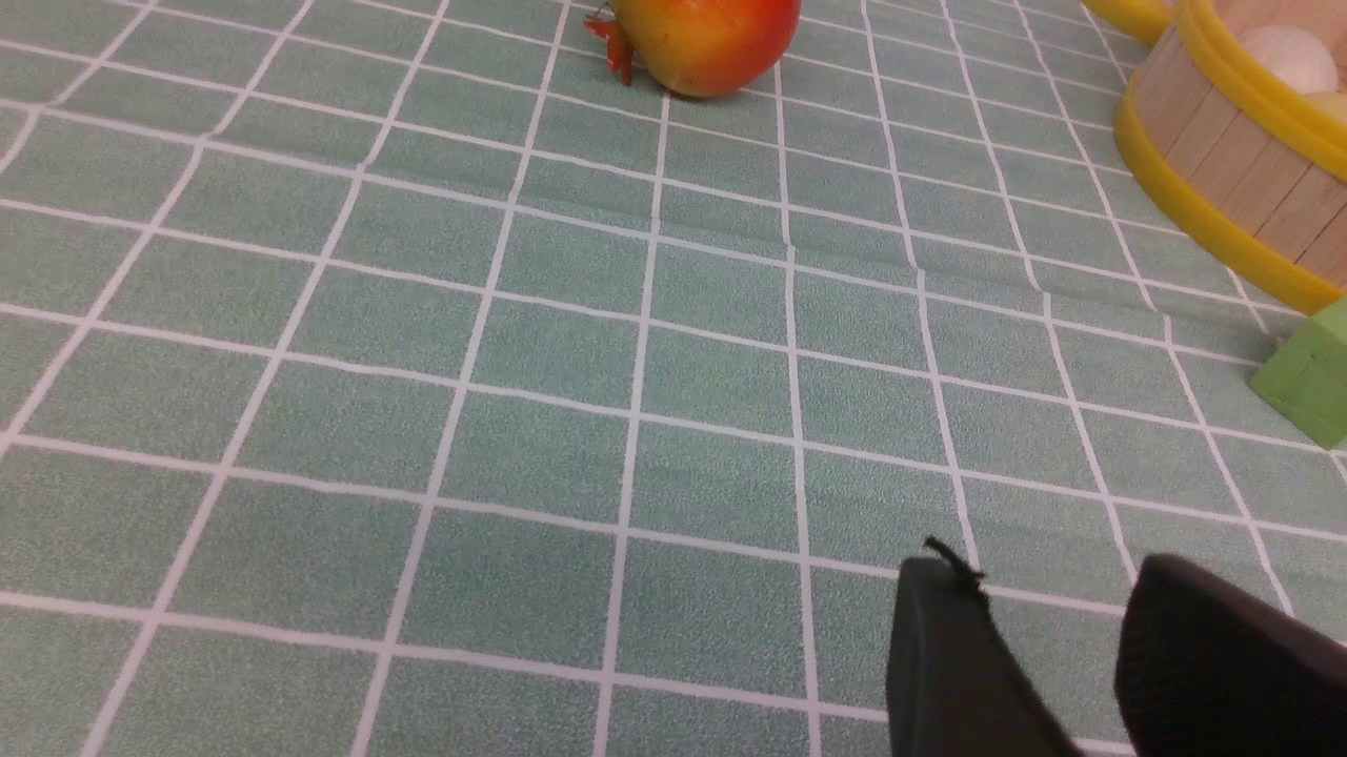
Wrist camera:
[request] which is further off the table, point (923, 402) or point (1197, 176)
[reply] Point (1197, 176)
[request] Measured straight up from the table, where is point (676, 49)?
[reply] 2.8 cm
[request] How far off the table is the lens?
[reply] 20.4 cm
